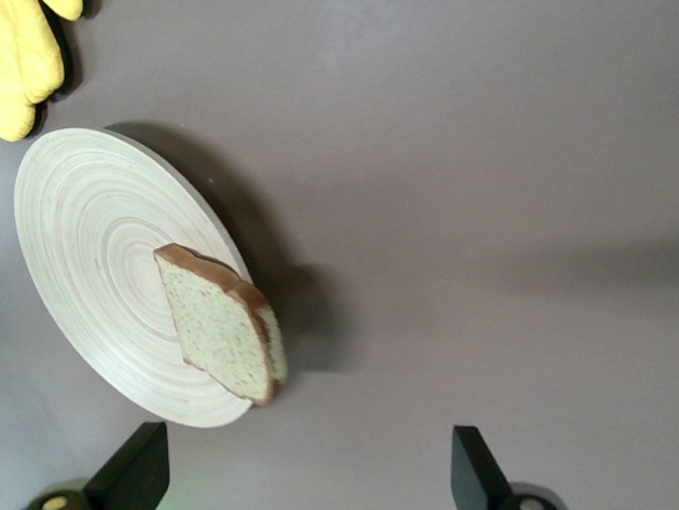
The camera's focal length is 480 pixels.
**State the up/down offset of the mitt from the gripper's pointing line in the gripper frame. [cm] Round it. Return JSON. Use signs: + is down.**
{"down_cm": -22}

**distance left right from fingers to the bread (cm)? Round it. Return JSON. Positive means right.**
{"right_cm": -8}

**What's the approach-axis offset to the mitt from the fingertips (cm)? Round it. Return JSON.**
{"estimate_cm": 27}

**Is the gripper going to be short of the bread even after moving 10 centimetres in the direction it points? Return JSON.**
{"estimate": true}

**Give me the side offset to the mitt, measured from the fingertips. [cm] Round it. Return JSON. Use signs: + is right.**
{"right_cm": -28}

